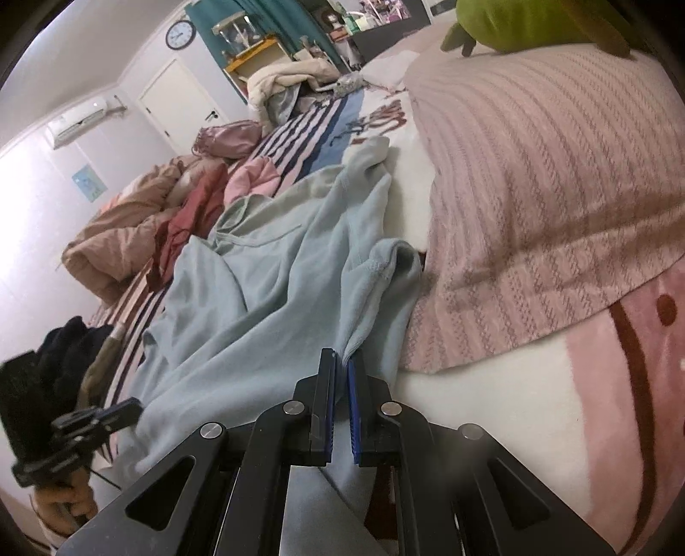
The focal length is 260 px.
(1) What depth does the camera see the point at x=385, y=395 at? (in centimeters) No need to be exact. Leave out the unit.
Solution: 9
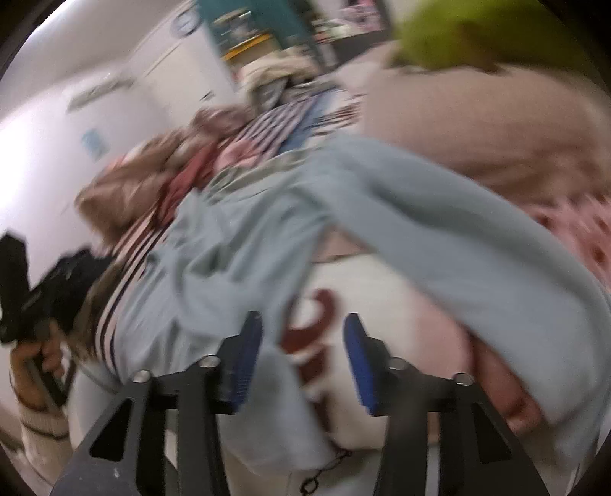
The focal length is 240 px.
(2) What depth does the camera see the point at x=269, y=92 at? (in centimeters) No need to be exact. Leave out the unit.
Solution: 149
